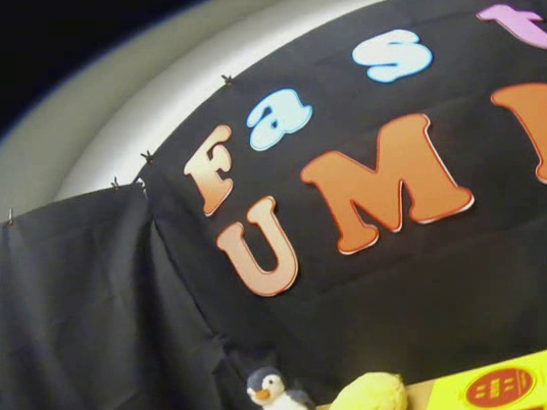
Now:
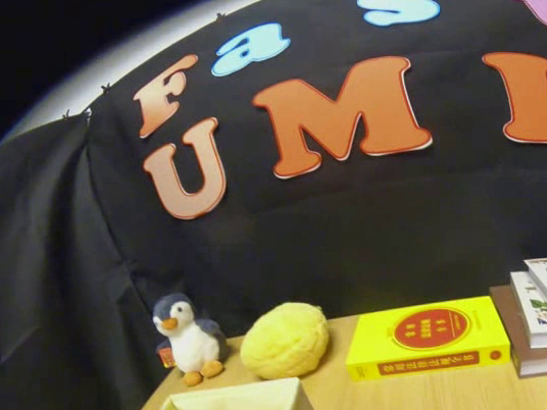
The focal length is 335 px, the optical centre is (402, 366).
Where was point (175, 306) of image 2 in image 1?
[266, 379]
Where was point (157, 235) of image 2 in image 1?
[243, 310]
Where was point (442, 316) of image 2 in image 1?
[510, 375]
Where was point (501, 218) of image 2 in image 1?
out of view
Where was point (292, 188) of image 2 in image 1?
[358, 261]
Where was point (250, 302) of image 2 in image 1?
[335, 373]
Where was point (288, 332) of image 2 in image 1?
[368, 401]
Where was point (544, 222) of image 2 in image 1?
out of view
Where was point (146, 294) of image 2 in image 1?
[239, 366]
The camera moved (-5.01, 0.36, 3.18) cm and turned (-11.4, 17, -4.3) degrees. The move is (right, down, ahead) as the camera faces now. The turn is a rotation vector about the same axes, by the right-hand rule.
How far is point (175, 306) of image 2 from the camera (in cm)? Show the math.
Same point in image 1: (266, 379)
Lens distortion: too large to triangulate
Depth ≈ 57.7 cm
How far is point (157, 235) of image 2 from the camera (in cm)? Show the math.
Same point in image 1: (243, 310)
Lens distortion: too large to triangulate
Depth ≈ 73.2 cm
